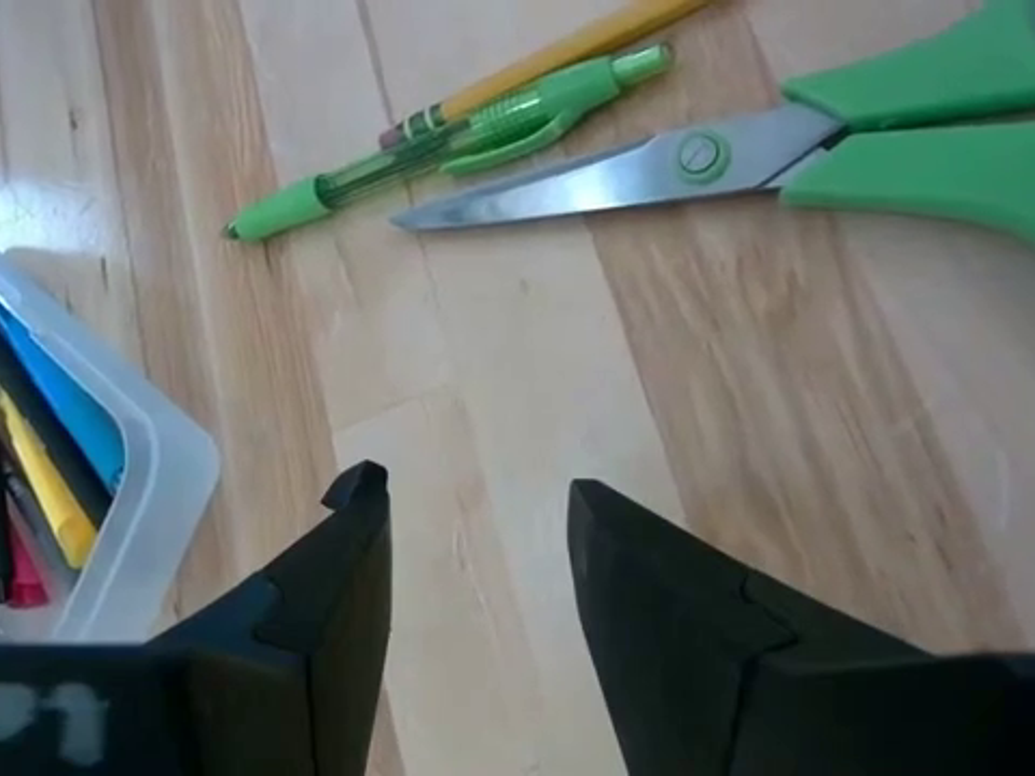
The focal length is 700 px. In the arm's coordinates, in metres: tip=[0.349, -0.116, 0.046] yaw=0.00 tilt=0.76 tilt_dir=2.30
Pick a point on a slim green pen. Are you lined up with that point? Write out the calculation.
Slim green pen: at (451, 141)
Spot straight below the gripper: (603, 519)
Error right in the image: about -0.030 m
Error up in the image: about 0.096 m
Image right, in the arm's axes = (cos(yaw), sin(yaw)) = (cos(0.00), sin(0.00)) = (1.000, 0.000)
Image up, in the arm's axes = (-sin(yaw), cos(yaw)) = (0.000, 1.000)
Move = error right * image right + error up * image up = -0.030 * (1.000, 0.000) + 0.096 * (0.000, 1.000) = (-0.030, 0.096) m
Goal = tip + move = (0.349, -0.116) + (-0.030, 0.096) = (0.319, -0.020) m
Distance to move = sqrt((-0.030)^2 + 0.096^2) = 0.101 m
Lined up (within 0.02 m)? 0.101 >= 0.02, so no
